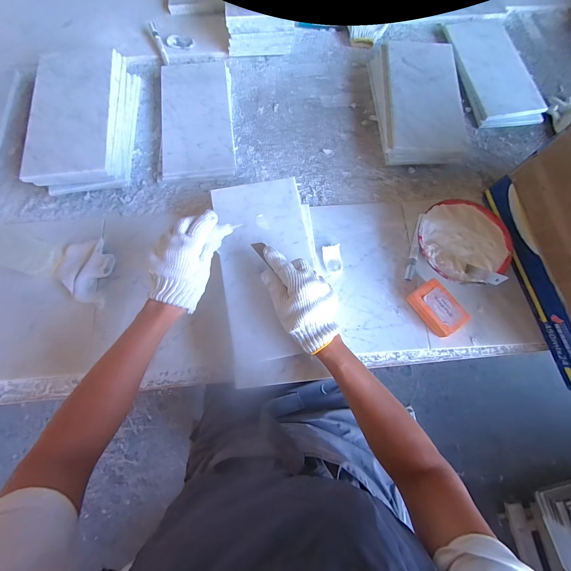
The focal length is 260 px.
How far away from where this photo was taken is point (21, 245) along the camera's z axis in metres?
0.48

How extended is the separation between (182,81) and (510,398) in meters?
1.73

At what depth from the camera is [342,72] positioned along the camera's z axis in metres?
0.67

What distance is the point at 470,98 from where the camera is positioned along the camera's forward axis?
64.6 centimetres

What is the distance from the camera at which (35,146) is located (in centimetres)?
48.5

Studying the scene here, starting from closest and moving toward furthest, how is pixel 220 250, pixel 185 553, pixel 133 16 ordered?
pixel 185 553, pixel 220 250, pixel 133 16

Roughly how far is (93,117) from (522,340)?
92.0cm

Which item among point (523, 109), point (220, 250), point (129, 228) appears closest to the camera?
point (220, 250)

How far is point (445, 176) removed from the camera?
58.6 cm

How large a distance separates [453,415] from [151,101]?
5.189 feet

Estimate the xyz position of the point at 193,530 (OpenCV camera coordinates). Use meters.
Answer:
(-0.068, 0.182, 0.193)

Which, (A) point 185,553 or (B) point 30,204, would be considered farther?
(B) point 30,204

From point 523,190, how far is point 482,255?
0.14 m

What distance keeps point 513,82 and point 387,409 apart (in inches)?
34.35

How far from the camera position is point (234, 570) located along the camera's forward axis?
16.1cm

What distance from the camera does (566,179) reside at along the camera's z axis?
0.40m

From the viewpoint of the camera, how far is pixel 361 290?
500mm

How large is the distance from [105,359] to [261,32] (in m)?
0.77

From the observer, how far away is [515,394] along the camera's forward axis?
120.1 centimetres

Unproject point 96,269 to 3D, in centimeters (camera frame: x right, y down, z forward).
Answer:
(-34.2, -2.8, 46.9)

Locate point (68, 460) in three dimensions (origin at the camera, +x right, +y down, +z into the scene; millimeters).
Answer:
(-226, 182, 269)

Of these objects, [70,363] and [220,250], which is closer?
[220,250]

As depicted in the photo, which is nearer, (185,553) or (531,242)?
(185,553)
